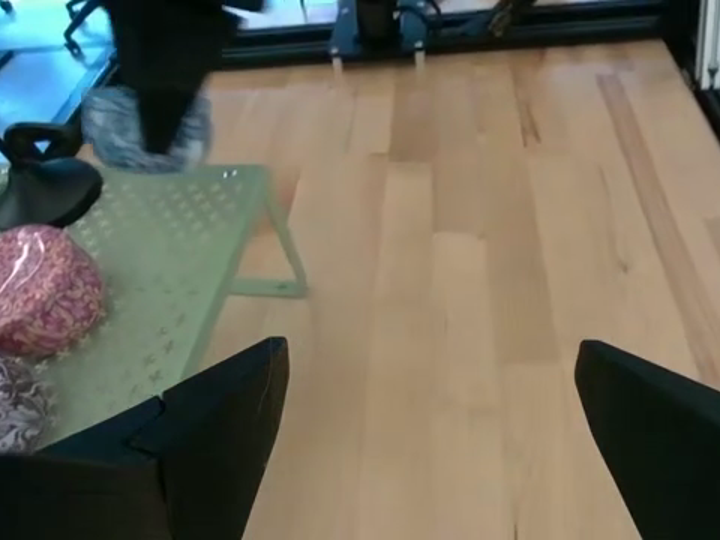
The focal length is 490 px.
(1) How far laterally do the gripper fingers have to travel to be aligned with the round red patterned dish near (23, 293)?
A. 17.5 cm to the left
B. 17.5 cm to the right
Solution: A
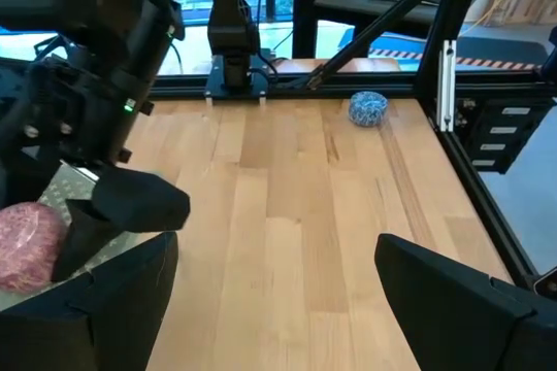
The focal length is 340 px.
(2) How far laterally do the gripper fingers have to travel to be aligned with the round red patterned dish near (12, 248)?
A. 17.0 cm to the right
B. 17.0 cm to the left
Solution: B
